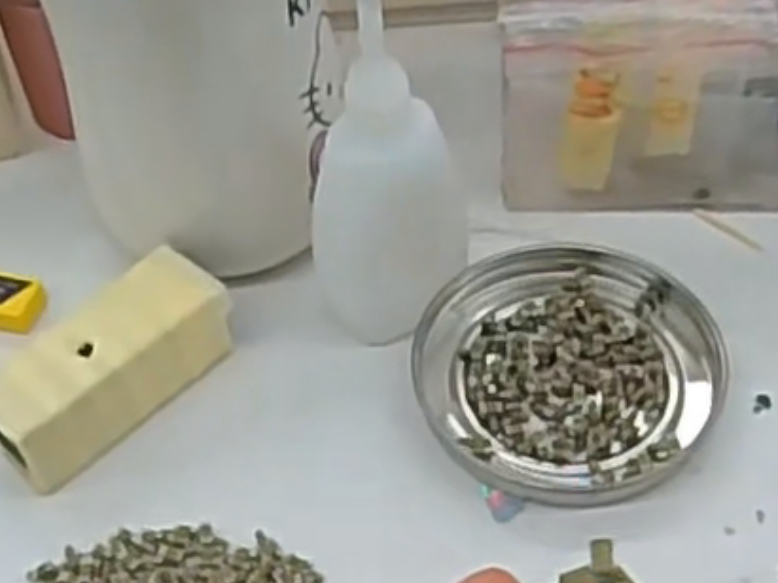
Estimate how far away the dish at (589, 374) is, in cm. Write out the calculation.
Endpoints: (409, 374), (728, 374)
Real size ≈ 8.5 cm
Size in the image = 728 - 409 = 319 px
Focal length ≈ 1220 px
Distance from the camera = focal length · real size / size in the image = 1220 · 8.5 / 319 = 32.5 cm
